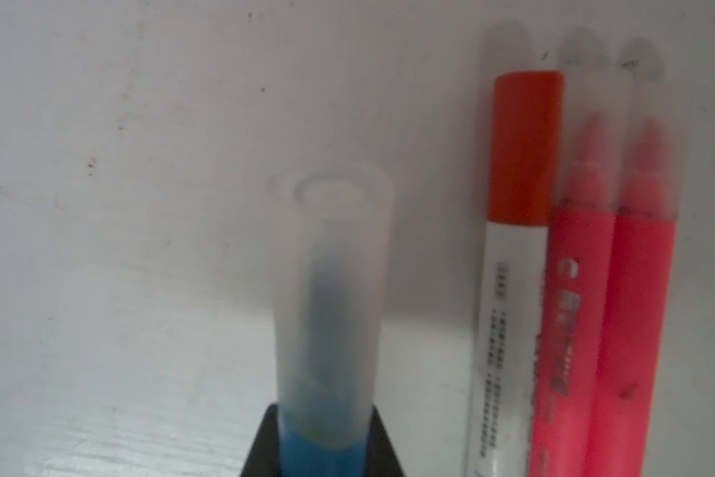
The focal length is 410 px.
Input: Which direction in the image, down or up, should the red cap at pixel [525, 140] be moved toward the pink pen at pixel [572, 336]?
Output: down
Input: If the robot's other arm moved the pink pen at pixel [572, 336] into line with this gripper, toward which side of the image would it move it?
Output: left
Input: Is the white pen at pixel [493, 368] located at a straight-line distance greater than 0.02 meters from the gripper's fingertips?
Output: Yes.
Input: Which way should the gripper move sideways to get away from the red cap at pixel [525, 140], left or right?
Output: left
